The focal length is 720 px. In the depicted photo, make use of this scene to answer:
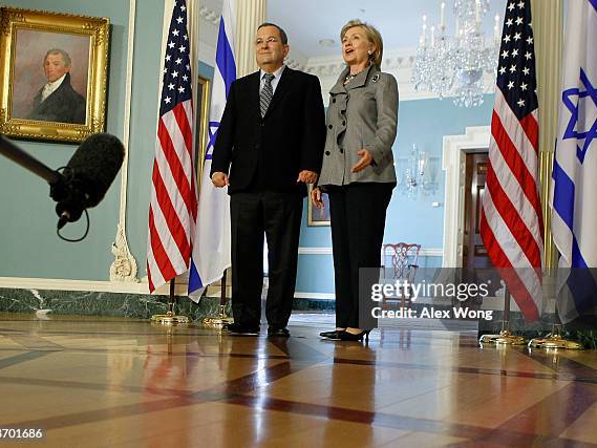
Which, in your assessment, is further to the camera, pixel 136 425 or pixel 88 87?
pixel 88 87

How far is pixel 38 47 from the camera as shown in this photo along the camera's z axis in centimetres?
571

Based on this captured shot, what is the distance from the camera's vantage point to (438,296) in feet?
35.8

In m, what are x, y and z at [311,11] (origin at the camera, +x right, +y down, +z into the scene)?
(0.17, -2.88, 9.73)

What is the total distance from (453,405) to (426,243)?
9406mm

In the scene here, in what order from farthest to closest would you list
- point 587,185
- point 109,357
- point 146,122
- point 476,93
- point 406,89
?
point 406,89, point 476,93, point 146,122, point 587,185, point 109,357

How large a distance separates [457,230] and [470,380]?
8742 millimetres

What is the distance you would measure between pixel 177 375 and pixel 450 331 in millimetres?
4119

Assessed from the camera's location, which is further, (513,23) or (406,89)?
(406,89)

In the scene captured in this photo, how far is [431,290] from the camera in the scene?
36.0ft

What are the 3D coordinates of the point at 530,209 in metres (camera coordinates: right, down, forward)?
(1.32, -0.08, 4.10)

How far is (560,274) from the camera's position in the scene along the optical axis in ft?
13.0

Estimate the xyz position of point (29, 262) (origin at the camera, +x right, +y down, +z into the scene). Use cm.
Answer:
(-208, 30, 558)

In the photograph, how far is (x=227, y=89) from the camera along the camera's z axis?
510 centimetres

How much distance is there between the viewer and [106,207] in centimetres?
561

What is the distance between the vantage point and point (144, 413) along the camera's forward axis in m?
1.39

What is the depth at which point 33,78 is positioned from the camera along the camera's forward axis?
568 cm

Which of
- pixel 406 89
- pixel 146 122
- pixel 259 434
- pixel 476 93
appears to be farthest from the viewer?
pixel 406 89

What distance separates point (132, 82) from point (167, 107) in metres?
0.72

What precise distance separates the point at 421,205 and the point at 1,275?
6.96 metres

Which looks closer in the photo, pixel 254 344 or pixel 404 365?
pixel 404 365

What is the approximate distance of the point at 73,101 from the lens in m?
5.69

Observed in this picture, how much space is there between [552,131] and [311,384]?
2.98m
